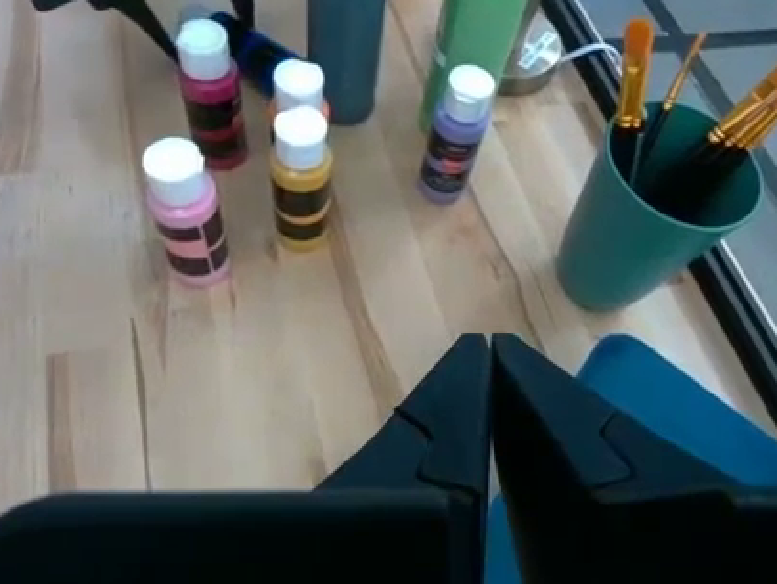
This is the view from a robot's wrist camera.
Which way, left or right, is the wrong direction to pan the camera to centre the cup at pixel x=626, y=246? left
A point one quarter of the way from the white cap at pixel x=171, y=161 toward the cup at pixel x=626, y=246 lies on which side of the white cap at pixel x=171, y=161, right or left? right
